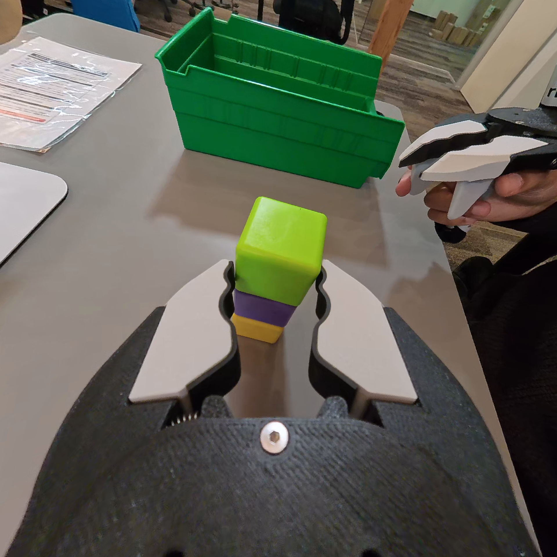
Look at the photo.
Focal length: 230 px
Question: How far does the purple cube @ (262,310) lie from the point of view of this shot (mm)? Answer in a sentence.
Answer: The purple cube @ (262,310) sits about 154 mm away.

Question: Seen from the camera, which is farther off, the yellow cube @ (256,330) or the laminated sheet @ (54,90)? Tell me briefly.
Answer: The laminated sheet, I'd say.

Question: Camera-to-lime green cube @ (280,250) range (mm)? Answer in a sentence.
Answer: I'd say 111 mm.

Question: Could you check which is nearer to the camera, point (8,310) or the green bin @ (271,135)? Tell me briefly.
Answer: Point (8,310), it seems.

